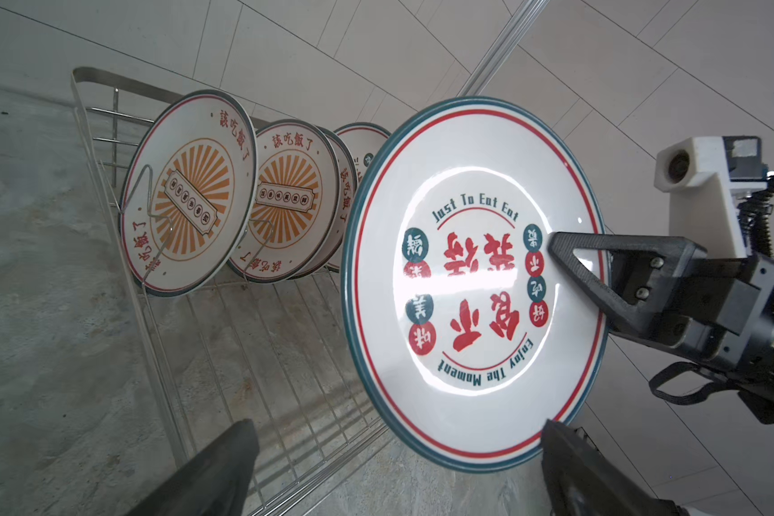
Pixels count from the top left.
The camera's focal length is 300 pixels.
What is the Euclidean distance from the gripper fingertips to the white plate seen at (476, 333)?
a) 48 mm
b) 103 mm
b
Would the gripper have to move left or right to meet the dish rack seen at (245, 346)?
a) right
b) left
b
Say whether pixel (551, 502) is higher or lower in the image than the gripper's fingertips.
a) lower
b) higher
a
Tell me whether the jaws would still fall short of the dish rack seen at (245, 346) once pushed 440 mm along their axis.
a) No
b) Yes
a
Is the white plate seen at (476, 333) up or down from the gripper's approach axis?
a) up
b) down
b
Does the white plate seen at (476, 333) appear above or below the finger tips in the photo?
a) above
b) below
a
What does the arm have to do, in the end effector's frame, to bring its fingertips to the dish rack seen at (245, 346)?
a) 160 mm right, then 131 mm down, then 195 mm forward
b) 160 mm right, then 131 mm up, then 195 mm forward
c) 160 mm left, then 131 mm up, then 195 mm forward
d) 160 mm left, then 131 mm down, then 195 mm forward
d
